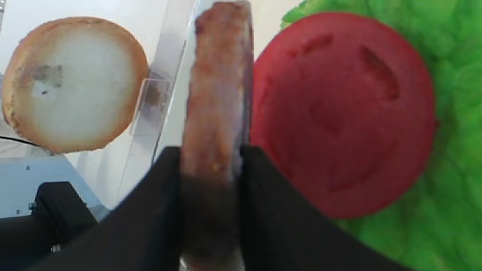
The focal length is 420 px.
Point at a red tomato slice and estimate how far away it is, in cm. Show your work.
Pixel: (344, 116)
Opposite edges: (275, 37), (416, 180)
Apparent size = sqrt((416 - 275)^2 + (180 - 37)^2) = 201 px
True size: about 8.0 cm
Distance = focal length * true size / apparent size = 420 * 8.0 / 201 = 16.7 cm
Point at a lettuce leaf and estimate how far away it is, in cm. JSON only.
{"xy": [430, 230], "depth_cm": 14.1}
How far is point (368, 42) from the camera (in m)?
0.156
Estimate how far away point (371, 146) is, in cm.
15.2
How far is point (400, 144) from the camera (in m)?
0.144
